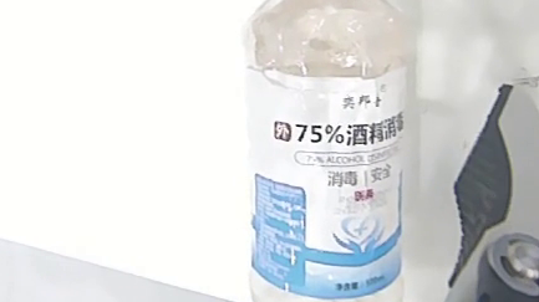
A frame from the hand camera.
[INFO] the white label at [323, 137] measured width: 0.06 m
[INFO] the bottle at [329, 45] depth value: 0.22 m
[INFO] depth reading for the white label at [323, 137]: 0.22 m
